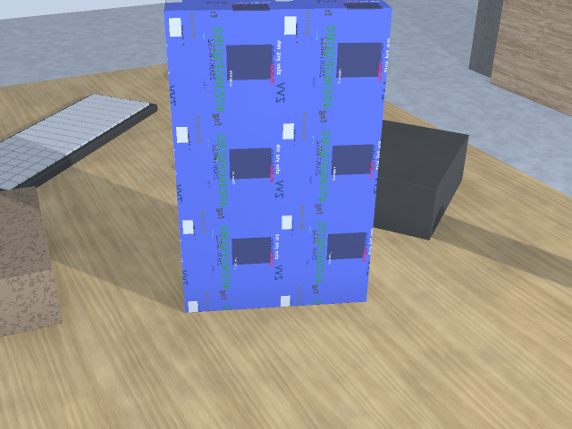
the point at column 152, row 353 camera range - 635mm
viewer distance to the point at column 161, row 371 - 615mm
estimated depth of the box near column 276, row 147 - 612mm
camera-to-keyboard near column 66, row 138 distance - 1020mm
